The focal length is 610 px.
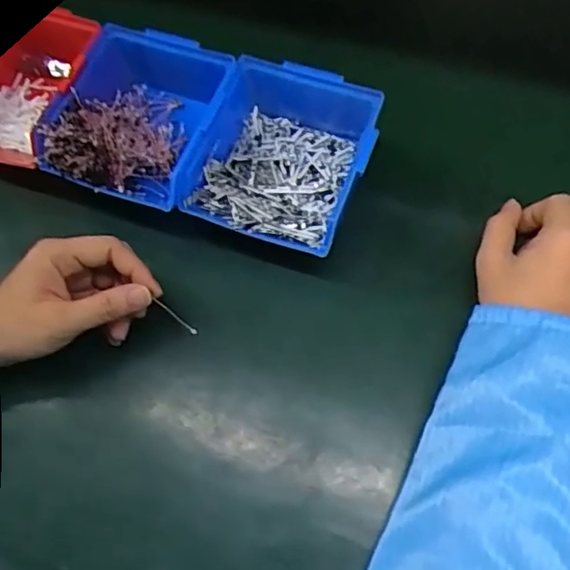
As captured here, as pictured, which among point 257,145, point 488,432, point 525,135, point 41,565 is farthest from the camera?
point 525,135

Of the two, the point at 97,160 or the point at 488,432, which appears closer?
the point at 488,432

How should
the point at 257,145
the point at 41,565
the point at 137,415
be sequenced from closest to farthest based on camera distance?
the point at 41,565 < the point at 137,415 < the point at 257,145

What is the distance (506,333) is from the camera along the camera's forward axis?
15.66 inches

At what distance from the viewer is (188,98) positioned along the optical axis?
22.87 inches

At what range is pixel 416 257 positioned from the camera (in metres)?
0.469

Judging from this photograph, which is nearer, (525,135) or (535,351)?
(535,351)

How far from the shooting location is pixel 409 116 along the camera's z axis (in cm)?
59.9

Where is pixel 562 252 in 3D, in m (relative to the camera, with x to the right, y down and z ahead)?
(0.184, -0.022, 0.401)

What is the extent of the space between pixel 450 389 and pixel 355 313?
0.103 metres

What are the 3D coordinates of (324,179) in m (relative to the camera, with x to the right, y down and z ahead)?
(0.032, -0.086, 0.493)

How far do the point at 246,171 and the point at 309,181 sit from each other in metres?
0.054

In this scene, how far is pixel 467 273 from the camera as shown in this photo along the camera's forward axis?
0.457 meters

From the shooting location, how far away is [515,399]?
0.376m

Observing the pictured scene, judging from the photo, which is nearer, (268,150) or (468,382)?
(468,382)

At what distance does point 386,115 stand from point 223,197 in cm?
19.1

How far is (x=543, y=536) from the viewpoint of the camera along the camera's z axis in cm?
33.3

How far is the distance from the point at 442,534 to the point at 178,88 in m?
0.446

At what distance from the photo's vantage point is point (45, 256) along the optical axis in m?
0.434

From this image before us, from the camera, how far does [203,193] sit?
494 millimetres

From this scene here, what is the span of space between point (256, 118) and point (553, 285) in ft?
0.958

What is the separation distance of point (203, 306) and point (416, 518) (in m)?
0.236

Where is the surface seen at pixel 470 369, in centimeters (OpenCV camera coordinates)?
(12.2, 5.6, 40.0)
